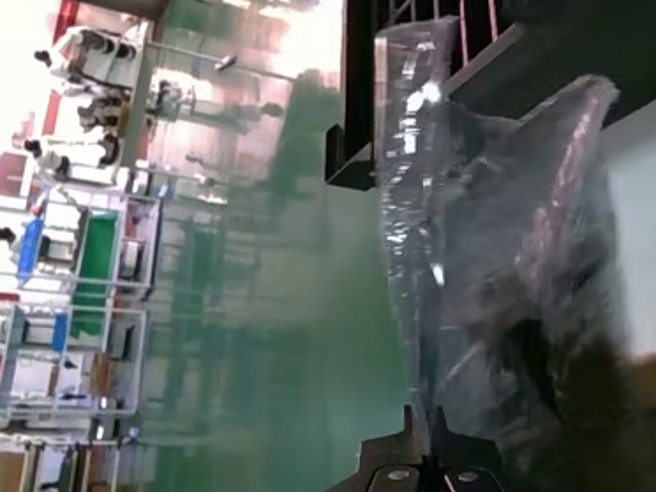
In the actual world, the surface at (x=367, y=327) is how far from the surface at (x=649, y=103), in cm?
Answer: approx 226.9 centimeters
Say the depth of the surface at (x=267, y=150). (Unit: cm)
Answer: That's 435.9 centimeters.
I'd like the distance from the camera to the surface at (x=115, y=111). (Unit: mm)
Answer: Maybe 4723 millimeters.
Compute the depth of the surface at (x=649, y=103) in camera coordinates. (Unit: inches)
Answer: Looks like 19.8 inches.
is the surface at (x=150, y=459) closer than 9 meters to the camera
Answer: yes
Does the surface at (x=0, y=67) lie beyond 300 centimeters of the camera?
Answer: yes
